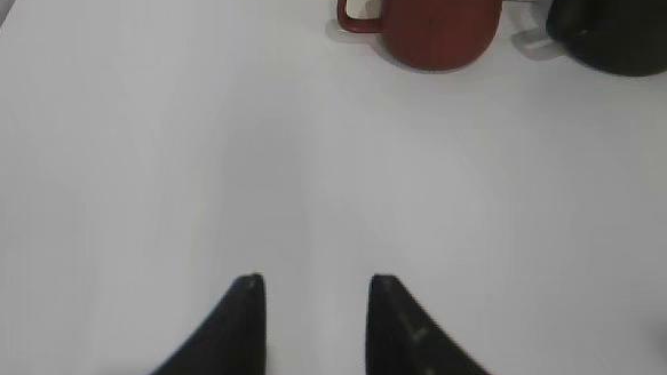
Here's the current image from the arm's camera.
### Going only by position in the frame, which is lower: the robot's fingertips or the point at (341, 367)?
the point at (341, 367)

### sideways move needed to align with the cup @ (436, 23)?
right by 8.9 centimeters

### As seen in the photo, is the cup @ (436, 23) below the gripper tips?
no

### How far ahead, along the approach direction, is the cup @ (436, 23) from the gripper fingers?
about 29.6 centimeters

